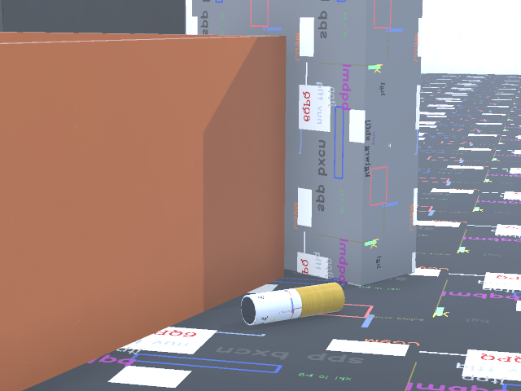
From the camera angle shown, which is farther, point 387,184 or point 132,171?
point 387,184

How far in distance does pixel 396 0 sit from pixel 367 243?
0.17m

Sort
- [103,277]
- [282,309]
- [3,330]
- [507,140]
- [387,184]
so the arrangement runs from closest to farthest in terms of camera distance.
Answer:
1. [3,330]
2. [103,277]
3. [282,309]
4. [387,184]
5. [507,140]

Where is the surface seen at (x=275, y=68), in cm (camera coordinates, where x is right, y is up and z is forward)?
(1.0, 8.6, 76.1)

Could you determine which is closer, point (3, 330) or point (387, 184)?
point (3, 330)

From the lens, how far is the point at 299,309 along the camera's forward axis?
0.68 meters

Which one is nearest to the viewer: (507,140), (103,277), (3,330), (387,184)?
(3,330)

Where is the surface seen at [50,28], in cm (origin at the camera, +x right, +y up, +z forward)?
(-21.9, 17.4, 117.0)

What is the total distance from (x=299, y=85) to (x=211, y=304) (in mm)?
176

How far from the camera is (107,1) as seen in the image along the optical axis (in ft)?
4.32

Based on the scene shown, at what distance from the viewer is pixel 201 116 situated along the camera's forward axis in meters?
0.68

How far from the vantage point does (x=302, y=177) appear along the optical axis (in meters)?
0.80

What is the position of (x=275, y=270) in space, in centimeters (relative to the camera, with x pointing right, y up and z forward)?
(1.1, -5.2, 78.5)

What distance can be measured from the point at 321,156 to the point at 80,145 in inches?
9.58

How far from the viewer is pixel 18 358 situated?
1.799 feet

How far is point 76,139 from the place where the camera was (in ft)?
1.89

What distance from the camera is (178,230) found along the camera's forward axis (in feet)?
2.19

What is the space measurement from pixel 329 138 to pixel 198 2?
0.16 metres

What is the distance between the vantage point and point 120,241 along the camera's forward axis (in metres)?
0.62

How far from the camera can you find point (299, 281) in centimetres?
78.3

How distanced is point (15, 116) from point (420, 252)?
0.43 m

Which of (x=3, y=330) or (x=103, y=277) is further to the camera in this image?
(x=103, y=277)

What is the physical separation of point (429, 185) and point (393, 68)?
1.585 ft
